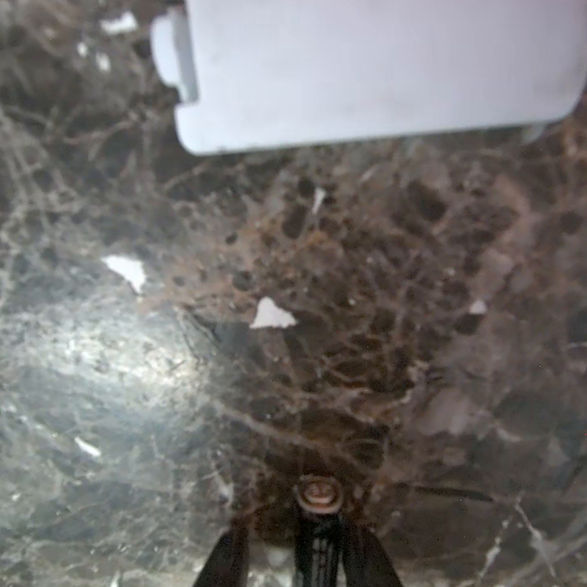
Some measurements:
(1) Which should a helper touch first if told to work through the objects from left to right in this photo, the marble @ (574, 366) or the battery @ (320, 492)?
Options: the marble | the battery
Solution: the battery
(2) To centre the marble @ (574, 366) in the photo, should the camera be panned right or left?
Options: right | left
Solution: right
